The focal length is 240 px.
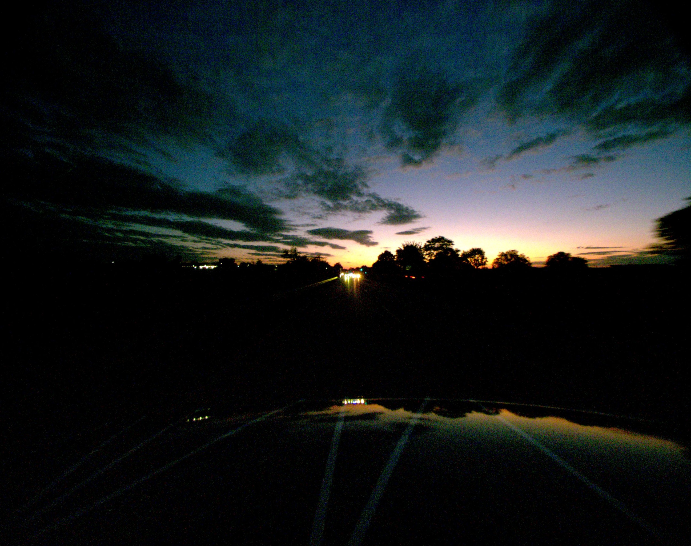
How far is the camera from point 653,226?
69.9ft

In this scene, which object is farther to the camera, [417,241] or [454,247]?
[417,241]

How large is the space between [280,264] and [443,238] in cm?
4571

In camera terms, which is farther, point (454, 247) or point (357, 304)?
point (454, 247)

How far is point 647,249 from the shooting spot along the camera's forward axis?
68.8ft

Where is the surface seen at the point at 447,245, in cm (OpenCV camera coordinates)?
(2306, -681, 5568)

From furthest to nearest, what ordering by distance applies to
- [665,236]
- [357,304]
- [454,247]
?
[454,247]
[665,236]
[357,304]

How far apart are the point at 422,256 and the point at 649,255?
2165 inches

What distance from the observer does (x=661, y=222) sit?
1816 centimetres

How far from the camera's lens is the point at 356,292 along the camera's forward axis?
2019cm

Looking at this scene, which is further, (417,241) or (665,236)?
(417,241)

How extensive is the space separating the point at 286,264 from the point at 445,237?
47.4 m

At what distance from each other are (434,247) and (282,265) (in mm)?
45902

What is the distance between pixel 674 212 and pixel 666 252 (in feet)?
11.4

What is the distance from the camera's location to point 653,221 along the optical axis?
20414 millimetres

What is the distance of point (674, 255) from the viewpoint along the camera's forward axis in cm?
2006

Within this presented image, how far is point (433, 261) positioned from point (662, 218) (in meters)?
36.6

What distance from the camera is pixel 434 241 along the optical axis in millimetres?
59624

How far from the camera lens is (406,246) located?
75.7 metres

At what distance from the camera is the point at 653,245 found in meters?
20.5

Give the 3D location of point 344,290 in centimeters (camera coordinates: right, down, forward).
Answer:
(-21, 141, 2347)

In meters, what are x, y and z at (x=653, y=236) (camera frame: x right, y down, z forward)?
(24.92, -3.22, 19.71)

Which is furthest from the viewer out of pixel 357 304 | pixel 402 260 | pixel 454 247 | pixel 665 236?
pixel 402 260
